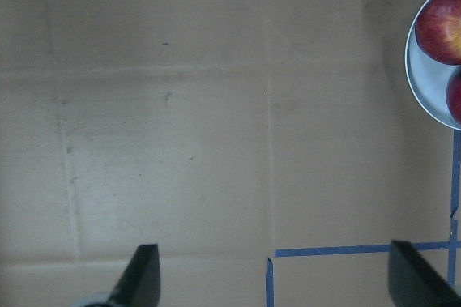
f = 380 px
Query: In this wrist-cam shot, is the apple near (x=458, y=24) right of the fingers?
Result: Yes.
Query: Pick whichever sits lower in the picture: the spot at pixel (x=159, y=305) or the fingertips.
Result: The spot at pixel (x=159, y=305).
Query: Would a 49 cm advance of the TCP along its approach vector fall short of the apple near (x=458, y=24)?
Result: No.
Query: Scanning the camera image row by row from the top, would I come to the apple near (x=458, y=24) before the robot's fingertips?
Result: Yes.
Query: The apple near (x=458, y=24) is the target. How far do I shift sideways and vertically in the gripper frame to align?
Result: Right: 19.9 cm, up: 12.7 cm.
